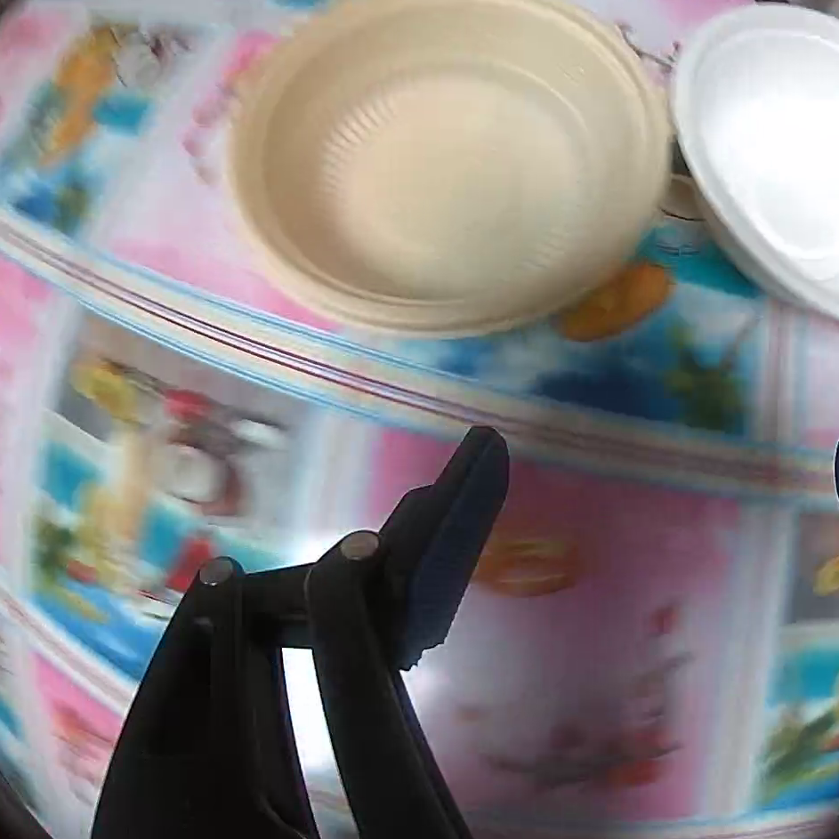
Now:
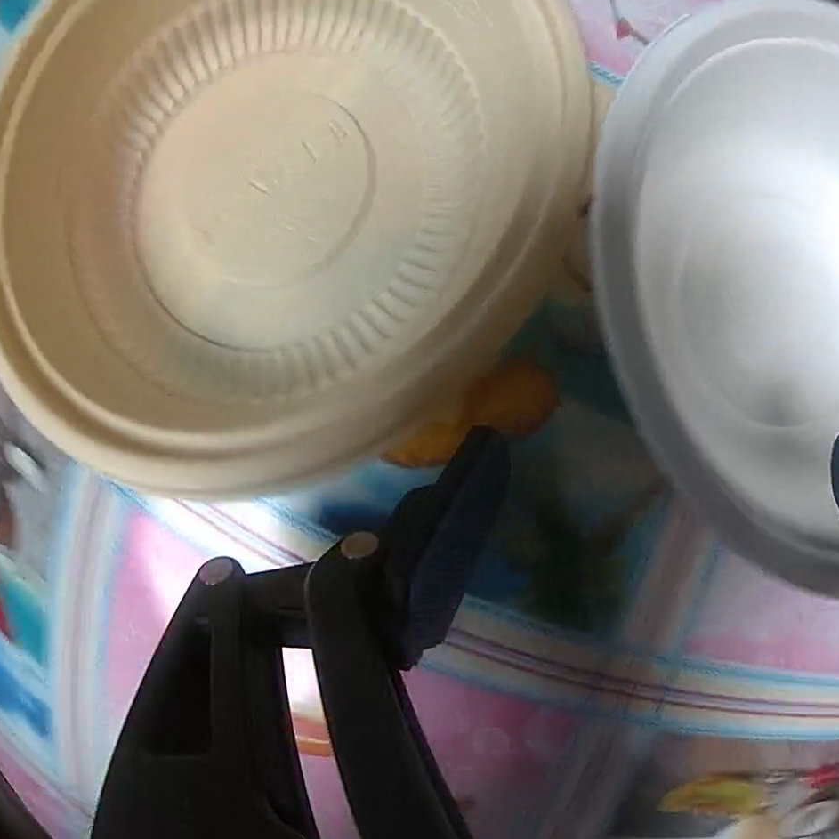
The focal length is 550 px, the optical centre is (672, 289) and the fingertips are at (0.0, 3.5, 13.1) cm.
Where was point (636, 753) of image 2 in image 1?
[787, 534]
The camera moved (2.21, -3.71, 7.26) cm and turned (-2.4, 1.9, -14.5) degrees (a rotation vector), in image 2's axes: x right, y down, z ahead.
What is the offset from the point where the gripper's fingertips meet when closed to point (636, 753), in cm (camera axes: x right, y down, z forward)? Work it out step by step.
Same point in image 1: (787, 534)
Lens distortion: too large to triangulate
Estimated depth ≈ 10.5 cm
Right of the camera ≈ -0.9 cm
Down from the camera ≈ 12.1 cm
Offset = (right, down, depth) - fingertips = (-0.9, 12.1, 10.5) - (0.0, 3.5, 13.1) = (-0.9, 8.6, -2.6) cm
Would closing now pinch that exact spot? no
